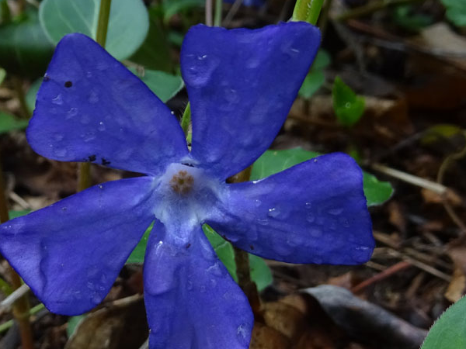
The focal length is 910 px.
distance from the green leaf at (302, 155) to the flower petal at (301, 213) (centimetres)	2
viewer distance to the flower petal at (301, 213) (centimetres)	10
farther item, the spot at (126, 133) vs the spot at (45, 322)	spot at (45, 322)
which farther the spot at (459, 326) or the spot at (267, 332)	spot at (267, 332)
